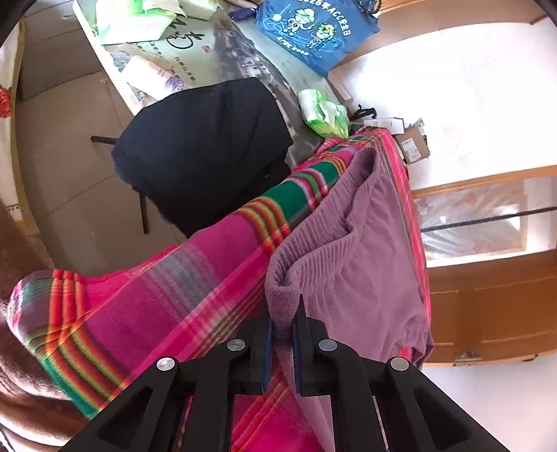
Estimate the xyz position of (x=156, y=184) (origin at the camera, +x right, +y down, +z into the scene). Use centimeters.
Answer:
(-12.7, -4.5, 21.5)

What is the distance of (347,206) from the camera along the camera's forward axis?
8.65 inches

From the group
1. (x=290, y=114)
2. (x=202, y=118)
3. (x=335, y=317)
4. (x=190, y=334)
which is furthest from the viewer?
(x=290, y=114)

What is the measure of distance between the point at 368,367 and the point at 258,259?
9.8 centimetres

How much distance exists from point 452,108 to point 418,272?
110.4 centimetres

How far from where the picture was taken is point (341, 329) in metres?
0.183

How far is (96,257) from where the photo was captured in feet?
1.883

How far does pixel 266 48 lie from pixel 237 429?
0.627 meters

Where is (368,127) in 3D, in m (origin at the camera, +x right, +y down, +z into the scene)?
(0.277, -0.311, 0.633)

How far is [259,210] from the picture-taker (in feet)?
0.521

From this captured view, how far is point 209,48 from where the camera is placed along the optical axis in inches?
11.65

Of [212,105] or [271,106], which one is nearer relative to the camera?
[212,105]

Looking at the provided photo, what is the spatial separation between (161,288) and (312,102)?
18.10 inches

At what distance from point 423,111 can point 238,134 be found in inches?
52.25

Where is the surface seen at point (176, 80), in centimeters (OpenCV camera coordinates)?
(-12.5, -18.0, 22.0)

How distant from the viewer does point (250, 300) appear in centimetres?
13.9

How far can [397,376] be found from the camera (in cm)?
5.8

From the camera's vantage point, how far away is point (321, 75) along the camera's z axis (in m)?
0.575

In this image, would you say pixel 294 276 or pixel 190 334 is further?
pixel 294 276

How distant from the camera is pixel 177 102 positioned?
0.217 m

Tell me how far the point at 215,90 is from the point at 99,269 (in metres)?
0.672

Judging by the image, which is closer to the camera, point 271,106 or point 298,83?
point 271,106

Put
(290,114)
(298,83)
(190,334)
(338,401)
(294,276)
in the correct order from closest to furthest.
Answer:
(338,401) → (190,334) → (294,276) → (290,114) → (298,83)
